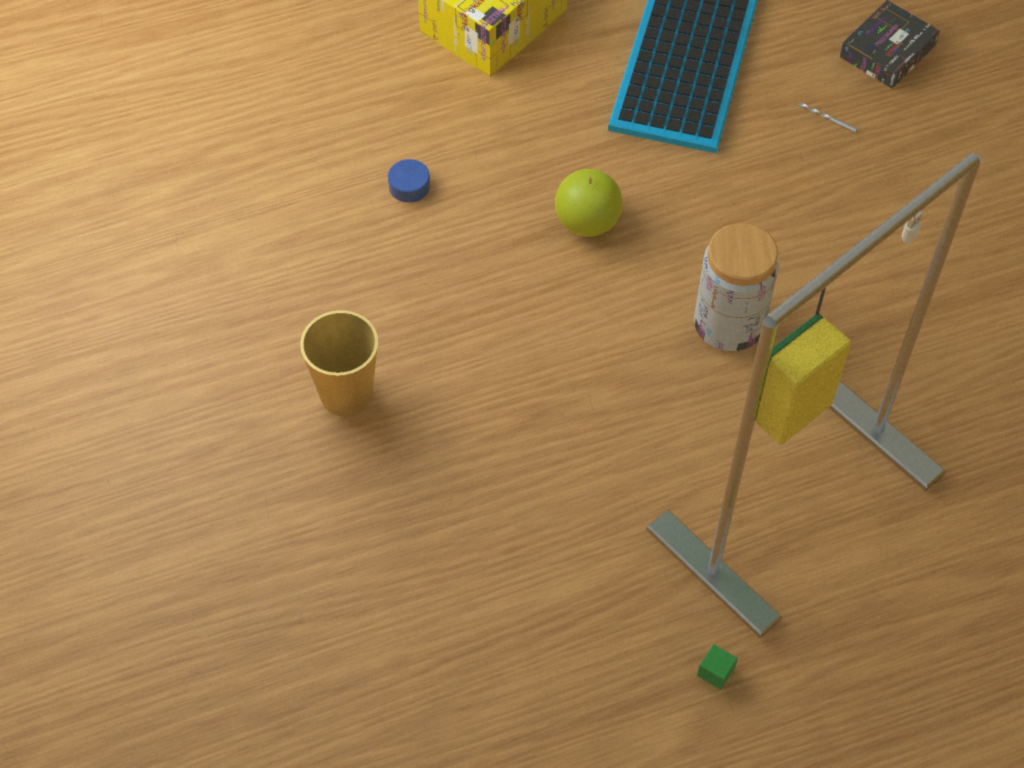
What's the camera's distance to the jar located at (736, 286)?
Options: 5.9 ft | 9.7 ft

5.9 ft

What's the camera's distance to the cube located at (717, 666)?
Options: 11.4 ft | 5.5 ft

5.5 ft

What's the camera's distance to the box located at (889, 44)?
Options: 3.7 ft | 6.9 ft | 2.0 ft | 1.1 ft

6.9 ft

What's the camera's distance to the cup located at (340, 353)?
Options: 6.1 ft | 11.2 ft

6.1 ft

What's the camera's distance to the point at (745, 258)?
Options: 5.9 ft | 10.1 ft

5.9 ft

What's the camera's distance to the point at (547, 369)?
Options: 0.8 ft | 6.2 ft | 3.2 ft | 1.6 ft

6.2 ft

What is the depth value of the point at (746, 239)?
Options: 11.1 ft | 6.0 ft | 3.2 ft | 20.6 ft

6.0 ft

